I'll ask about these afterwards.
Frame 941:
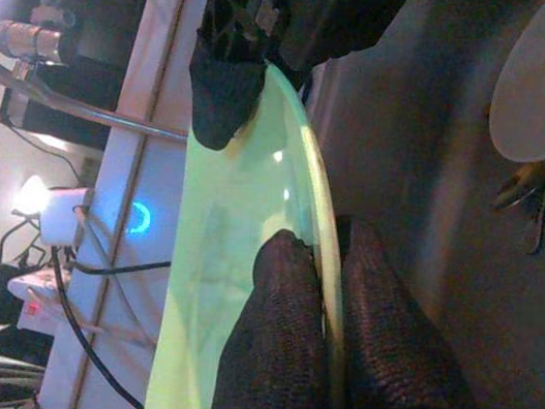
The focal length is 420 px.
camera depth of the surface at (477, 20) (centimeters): 46.1
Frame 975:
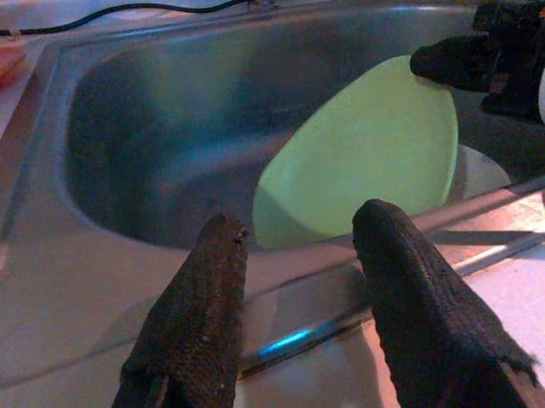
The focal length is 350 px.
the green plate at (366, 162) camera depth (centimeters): 25.4
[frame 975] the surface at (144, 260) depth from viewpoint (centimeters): 11.8
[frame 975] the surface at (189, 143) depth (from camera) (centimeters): 46.9
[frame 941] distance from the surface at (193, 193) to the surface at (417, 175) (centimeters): 35.1
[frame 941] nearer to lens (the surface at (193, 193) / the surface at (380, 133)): surface at (193, 193)
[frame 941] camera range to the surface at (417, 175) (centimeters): 51.0
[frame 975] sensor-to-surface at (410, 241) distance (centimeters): 7.5
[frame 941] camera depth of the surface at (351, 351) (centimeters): 6.4
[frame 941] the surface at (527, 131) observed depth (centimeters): 36.8
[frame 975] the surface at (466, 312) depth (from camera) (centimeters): 6.0
